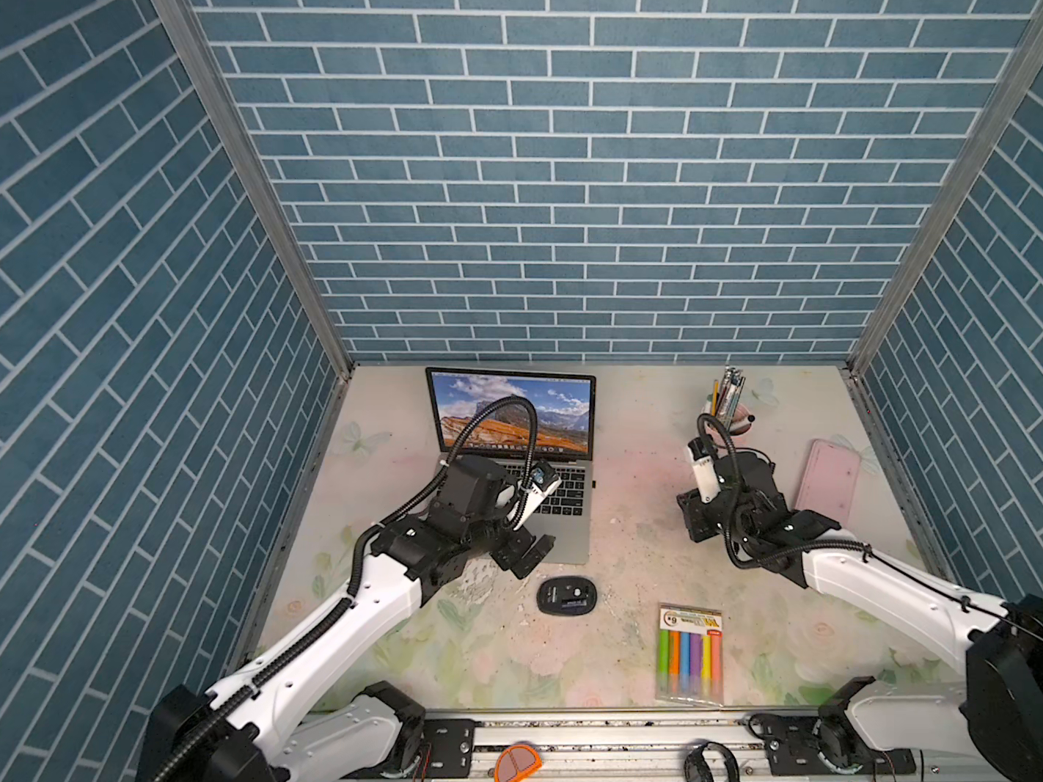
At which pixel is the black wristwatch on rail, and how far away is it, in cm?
(714, 759), 74.8 cm
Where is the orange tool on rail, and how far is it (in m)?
(516, 763), 0.714 m
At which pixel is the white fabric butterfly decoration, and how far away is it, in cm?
(354, 441), 109.9 cm
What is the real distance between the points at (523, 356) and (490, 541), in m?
0.67
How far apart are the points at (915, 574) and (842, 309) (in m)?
0.79
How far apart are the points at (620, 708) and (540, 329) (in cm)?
75.0
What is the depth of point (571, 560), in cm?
92.8
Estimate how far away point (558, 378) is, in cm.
94.0
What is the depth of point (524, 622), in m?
0.87
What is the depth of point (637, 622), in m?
0.87
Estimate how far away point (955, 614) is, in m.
0.47
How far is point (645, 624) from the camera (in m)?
0.87
